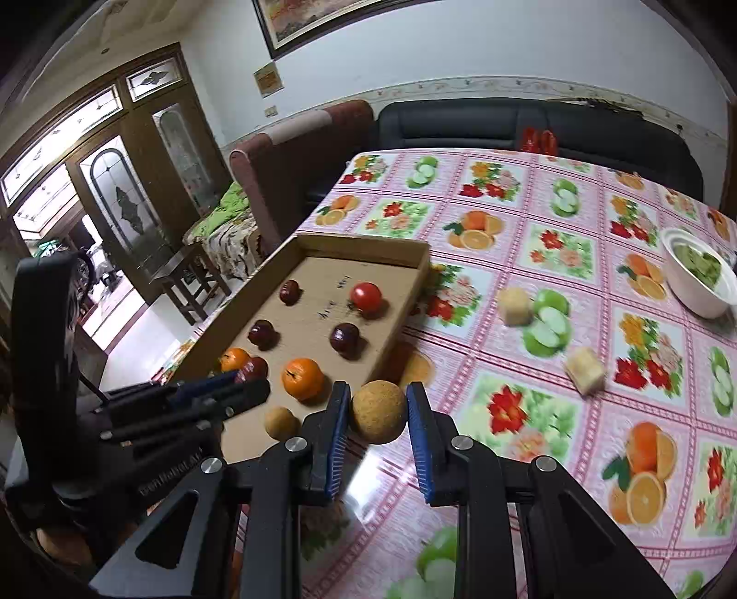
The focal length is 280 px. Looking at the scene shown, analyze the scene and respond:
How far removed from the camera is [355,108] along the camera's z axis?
1.42 meters

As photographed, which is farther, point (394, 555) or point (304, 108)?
point (304, 108)

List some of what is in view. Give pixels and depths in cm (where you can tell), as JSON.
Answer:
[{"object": "white bowl", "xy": [697, 281]}, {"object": "tray", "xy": [359, 242], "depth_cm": 34.5}, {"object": "pink fruit-print cloth", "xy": [575, 414], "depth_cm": 17.5}, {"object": "round tan longan", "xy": [379, 411], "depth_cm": 10.5}]

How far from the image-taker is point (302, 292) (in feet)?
1.14

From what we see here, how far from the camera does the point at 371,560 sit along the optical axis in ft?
0.46

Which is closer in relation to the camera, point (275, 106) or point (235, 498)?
point (235, 498)

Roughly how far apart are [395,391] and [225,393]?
0.322ft

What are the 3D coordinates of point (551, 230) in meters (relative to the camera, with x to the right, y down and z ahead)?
(0.239, -0.119, 0.321)

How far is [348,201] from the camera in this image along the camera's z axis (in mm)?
483

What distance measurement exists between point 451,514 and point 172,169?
10.955ft

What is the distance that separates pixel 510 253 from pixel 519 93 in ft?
4.74

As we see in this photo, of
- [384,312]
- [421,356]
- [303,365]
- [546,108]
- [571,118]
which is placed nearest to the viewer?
[303,365]

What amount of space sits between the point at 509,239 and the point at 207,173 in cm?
335.0

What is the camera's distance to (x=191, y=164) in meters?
2.26

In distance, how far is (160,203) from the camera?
210.2 centimetres

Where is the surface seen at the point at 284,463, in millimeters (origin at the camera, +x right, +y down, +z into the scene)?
(-25, 40, 68)

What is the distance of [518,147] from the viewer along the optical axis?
100.9cm

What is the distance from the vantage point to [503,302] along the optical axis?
24.2 centimetres
